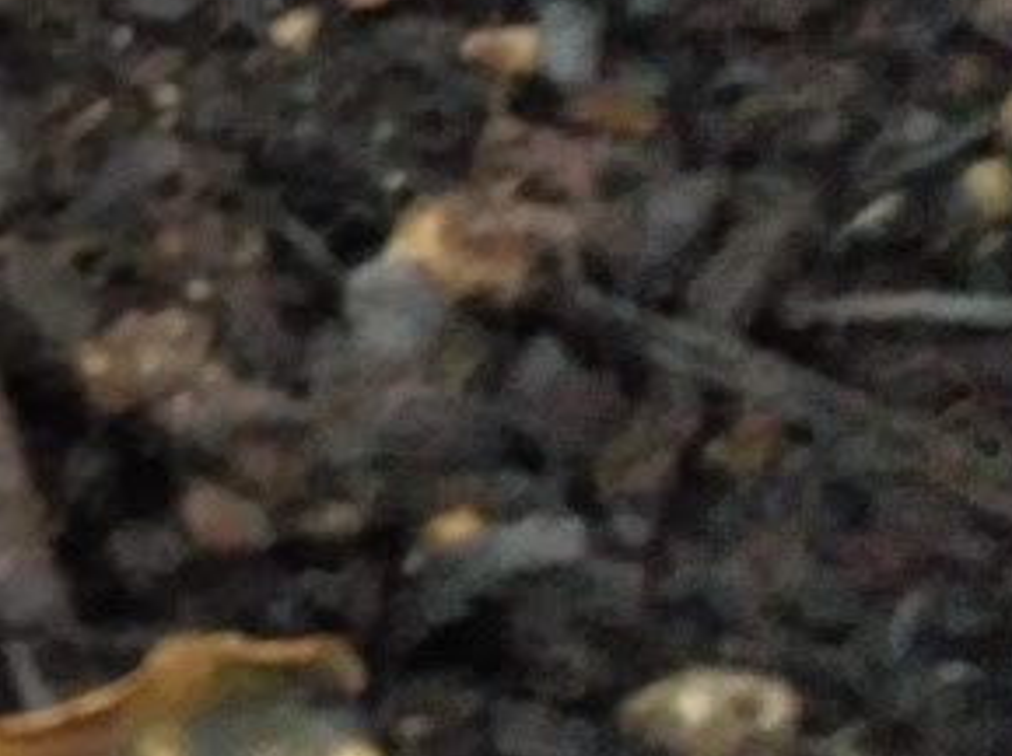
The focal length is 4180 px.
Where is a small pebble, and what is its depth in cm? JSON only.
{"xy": [712, 729], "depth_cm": 23.6}
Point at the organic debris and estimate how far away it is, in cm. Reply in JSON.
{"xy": [120, 743], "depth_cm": 23.5}
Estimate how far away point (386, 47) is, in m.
0.267
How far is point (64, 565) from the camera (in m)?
0.244
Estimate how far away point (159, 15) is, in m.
0.268
